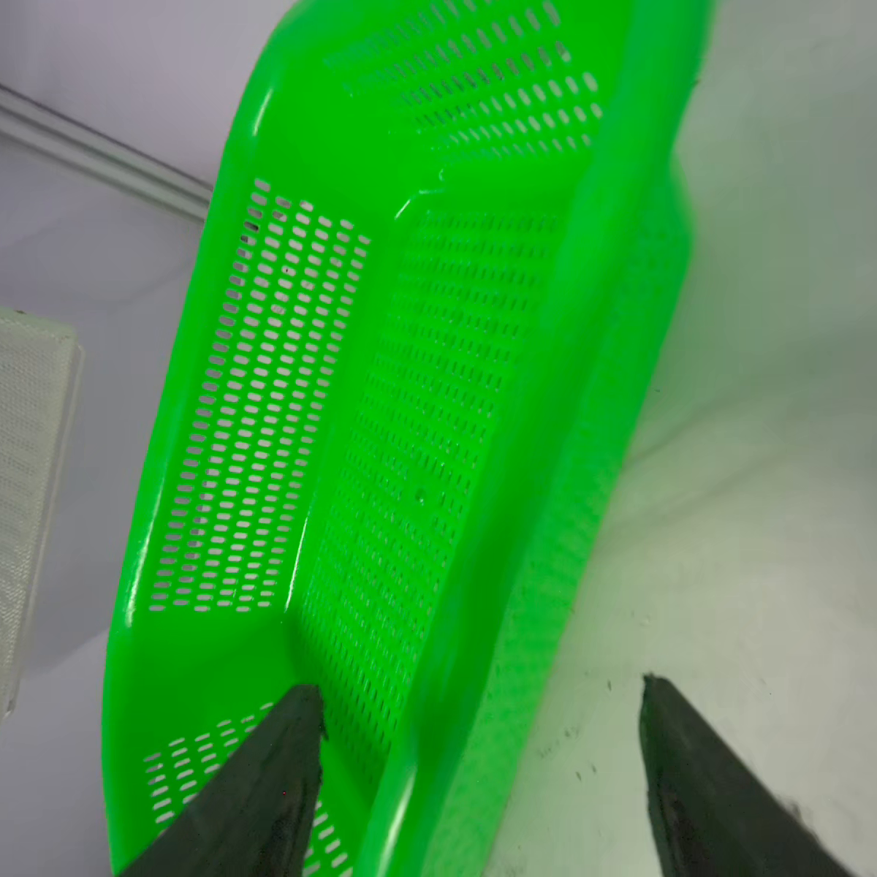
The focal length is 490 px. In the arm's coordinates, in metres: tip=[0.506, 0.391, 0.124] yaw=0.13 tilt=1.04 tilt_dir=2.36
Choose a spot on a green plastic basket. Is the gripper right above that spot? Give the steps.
Green plastic basket: pixel (440, 269)
Spot straight below the gripper: (468, 706)
Offset right in the picture ~ -0.098 m
Offset up in the picture ~ 0.169 m
Picture right, in the arm's axes = (cos(yaw), sin(yaw)) = (cos(0.13), sin(0.13)) = (0.992, 0.130)
Picture up, in the arm's axes = (-sin(yaw), cos(yaw)) = (-0.130, 0.992)
Move = offset right * picture right + offset up * picture up = -0.098 * (0.992, 0.130) + 0.169 * (-0.130, 0.992) = (-0.119, 0.155) m
New position = tip + move = (0.506, 0.391) + (-0.119, 0.155) = (0.387, 0.546) m
Length of the move = sqrt((-0.119)**2 + 0.155**2) = 0.195 m
Lined up (within 0.02 m)? 0.195 >= 0.02, so no
